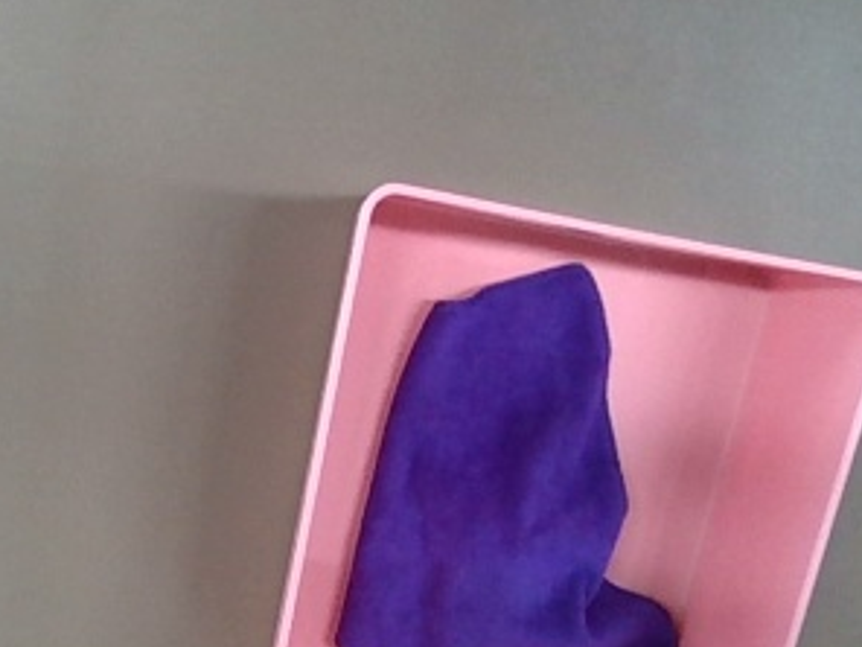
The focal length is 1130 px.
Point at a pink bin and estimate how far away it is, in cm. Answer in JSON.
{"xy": [744, 354], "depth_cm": 59.0}
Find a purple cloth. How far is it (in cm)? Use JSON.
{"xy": [484, 616], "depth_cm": 58.7}
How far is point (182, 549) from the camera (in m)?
0.599
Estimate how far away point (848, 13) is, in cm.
55.2
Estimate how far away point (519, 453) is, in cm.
58.0
